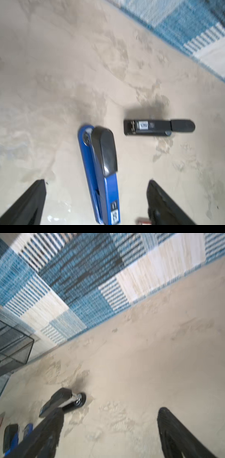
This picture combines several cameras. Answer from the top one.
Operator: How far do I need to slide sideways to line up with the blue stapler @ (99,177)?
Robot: Right by 0.9 cm.
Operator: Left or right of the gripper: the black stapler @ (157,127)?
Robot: Right.
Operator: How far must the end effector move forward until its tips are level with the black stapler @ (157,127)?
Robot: 17.0 cm.
